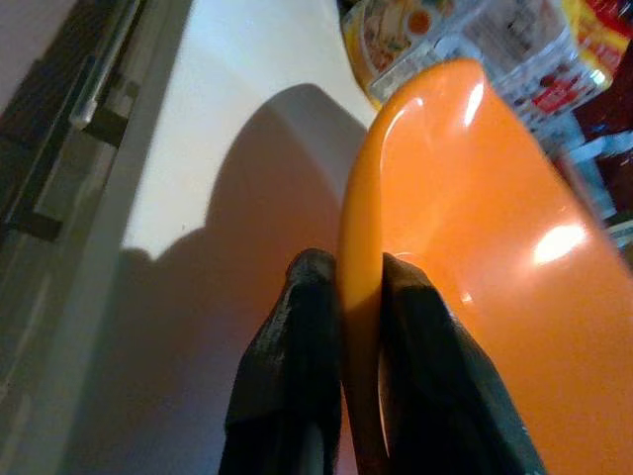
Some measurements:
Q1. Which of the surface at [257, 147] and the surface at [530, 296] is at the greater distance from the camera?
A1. the surface at [530, 296]

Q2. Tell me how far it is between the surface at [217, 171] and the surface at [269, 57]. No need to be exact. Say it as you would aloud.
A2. eight centimetres

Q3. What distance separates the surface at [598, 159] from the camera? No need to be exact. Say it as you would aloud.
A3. thirty-three centimetres

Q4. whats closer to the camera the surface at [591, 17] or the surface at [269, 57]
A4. the surface at [269, 57]

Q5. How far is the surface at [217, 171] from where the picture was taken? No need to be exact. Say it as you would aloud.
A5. fourteen centimetres

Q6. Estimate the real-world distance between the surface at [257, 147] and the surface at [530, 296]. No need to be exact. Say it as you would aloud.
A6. sixteen centimetres

